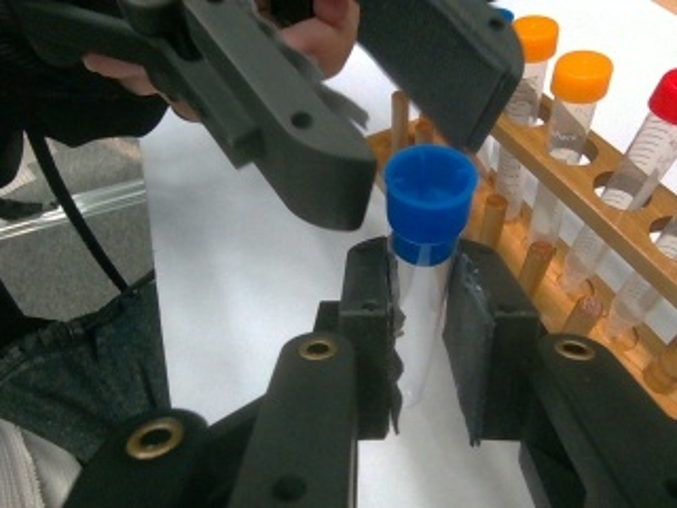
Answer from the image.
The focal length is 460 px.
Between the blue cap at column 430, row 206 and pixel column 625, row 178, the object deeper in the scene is pixel column 625, row 178.
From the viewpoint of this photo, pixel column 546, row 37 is 18.0 cm away.
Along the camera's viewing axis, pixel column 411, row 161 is 7.6 cm out.
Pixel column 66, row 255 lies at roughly 118.4 cm from the camera.
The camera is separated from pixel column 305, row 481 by 4.6 cm.
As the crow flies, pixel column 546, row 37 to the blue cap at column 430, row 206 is 15.3 cm.
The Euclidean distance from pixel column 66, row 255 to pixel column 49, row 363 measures 100.2 cm.
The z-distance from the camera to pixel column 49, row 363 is 30.9 cm.
